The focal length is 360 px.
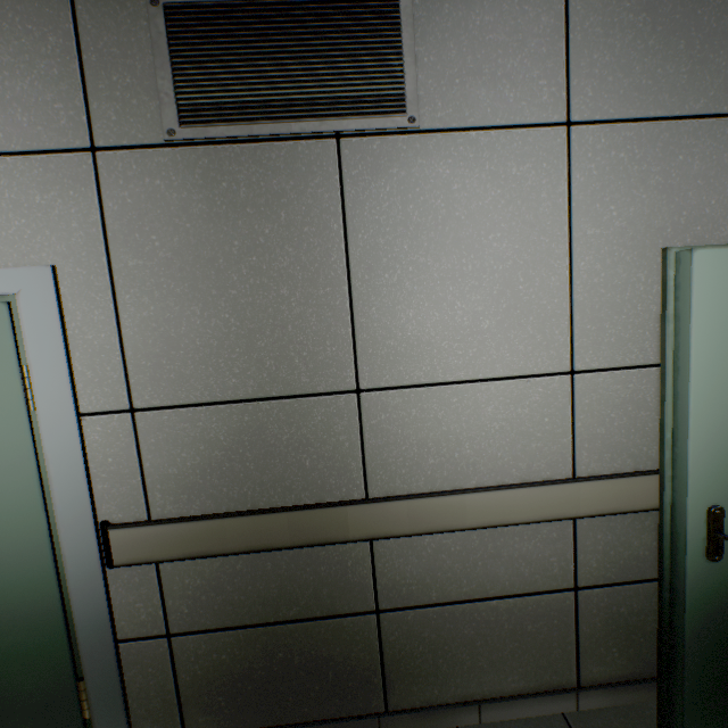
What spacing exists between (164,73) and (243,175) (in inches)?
17.5

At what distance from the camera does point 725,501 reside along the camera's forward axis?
1.41 meters

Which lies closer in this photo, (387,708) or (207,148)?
(207,148)

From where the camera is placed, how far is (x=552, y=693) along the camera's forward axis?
5.58 ft

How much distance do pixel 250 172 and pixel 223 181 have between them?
0.11 m

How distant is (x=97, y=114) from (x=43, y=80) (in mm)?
212

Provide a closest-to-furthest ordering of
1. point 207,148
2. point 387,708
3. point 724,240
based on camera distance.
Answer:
1. point 207,148
2. point 724,240
3. point 387,708

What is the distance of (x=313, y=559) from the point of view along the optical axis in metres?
1.58

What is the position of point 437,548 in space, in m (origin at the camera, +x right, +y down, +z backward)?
(0.32, 0.82, -1.61)

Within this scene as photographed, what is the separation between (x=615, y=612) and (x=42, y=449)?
2.61 meters

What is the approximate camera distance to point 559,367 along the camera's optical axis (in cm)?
155

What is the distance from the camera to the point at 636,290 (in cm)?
154

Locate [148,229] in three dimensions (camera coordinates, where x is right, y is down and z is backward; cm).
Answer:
(-83, -52, -141)

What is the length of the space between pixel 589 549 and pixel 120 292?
2.29 meters

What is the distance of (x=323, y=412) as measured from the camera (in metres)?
1.52

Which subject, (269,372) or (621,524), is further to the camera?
(621,524)

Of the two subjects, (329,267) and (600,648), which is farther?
(600,648)

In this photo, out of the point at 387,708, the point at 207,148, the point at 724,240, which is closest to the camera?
the point at 207,148

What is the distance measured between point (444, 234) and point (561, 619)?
181cm

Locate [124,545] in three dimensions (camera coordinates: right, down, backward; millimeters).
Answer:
(-973, 737, -1479)

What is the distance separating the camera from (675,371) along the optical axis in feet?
4.51

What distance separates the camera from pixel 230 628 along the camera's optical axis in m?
1.60

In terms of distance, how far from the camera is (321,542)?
5.00ft
